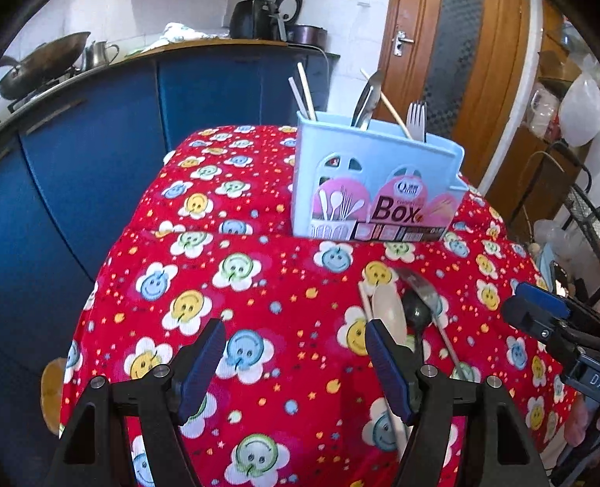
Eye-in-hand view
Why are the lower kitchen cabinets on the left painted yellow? They're blue, not yellow.
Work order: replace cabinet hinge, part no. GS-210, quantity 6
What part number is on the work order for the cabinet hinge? GS-210
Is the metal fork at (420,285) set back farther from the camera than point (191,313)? Yes
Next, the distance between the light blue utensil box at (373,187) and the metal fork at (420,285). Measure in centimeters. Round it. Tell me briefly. Around 9 centimeters.
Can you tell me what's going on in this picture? In a kitchen, black gripper jaws reach over a table with a bright patterned cloth, where some utensils stand in a plastic holder and others lie loose.
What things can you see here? Utensils, a plastic box, a tablecloth, cabinets, a wok, a door, gripper jaws
